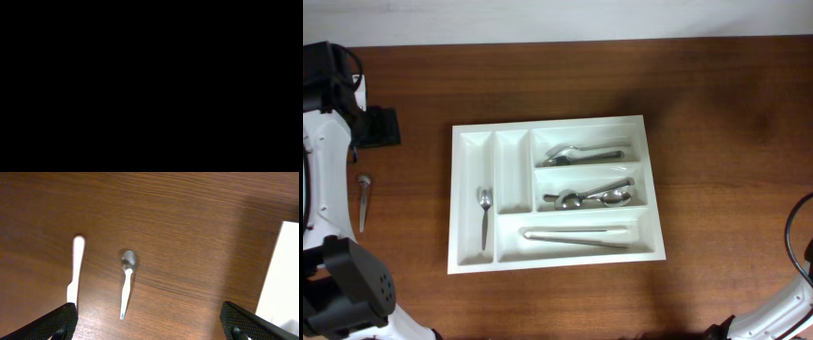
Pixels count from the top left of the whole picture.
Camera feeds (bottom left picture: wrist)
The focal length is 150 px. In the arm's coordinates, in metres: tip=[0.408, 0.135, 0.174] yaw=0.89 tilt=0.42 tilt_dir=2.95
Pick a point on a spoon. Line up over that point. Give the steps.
Spoon: at (126, 281)
Spot straight below the gripper: (170, 267)
Offset right in the image: about -0.083 m
Offset up in the image: about -0.031 m
Image right, in the arm's axes = (cos(yaw), sin(yaw)) = (cos(0.89), sin(0.89)) = (0.629, 0.777)
Image up, in the arm's axes = (-sin(yaw), cos(yaw)) = (-0.777, 0.629)
Move = offset right * image right + offset up * image up = -0.083 * (0.629, 0.777) + (-0.031) * (-0.777, 0.629) = (-0.028, -0.084) m
Goal = tip + move = (0.408, 0.135) + (-0.028, -0.084) = (0.380, 0.051) m
Length of the move = sqrt((-0.028)^2 + (-0.084)^2) = 0.089 m
Lined up before moving (within 0.02 m)? 0.089 >= 0.02, so no
